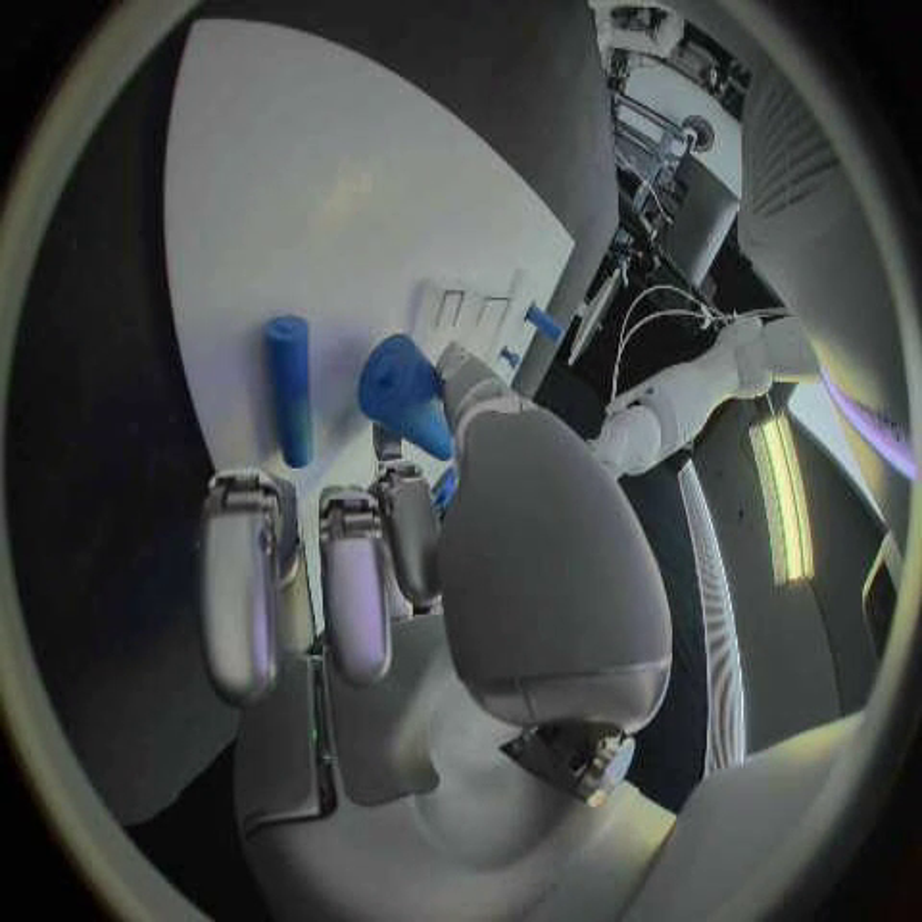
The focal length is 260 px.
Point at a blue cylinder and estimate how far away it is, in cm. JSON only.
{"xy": [289, 387], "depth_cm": 7.4}
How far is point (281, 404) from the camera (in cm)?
7.7
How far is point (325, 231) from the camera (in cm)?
6.8
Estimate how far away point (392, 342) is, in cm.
12.1
